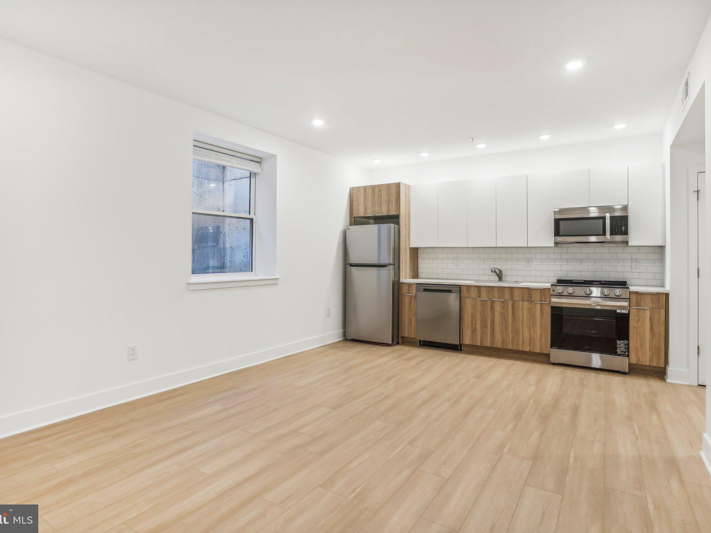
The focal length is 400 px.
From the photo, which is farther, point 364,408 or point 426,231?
point 426,231

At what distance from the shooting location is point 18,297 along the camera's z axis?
2.70 metres

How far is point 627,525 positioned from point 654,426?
139 cm

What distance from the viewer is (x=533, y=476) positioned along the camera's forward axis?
2.19 meters

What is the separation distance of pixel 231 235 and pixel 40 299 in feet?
6.67

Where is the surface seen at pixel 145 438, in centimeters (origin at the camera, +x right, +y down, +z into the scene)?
(-139, 114, 262)

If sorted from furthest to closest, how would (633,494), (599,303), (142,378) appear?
1. (599,303)
2. (142,378)
3. (633,494)

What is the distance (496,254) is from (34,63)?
522 cm

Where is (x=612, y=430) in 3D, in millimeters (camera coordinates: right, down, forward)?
(1788, 1140, 2784)

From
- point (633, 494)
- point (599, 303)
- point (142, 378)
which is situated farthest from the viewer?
point (599, 303)

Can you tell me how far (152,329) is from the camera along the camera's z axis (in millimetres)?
3486

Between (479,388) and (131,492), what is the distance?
112 inches

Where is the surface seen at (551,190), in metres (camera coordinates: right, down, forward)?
(2.41, -0.94, 4.91)

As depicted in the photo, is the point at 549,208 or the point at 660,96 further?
the point at 549,208

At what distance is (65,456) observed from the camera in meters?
2.38

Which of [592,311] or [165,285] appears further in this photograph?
[592,311]

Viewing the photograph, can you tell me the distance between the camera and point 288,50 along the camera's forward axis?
108 inches

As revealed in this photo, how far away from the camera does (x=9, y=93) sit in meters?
2.66

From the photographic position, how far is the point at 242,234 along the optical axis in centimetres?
474

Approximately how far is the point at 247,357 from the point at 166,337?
1005 mm

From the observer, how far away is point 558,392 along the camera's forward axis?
360cm

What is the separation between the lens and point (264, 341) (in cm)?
461

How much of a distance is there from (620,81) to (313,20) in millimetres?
2510
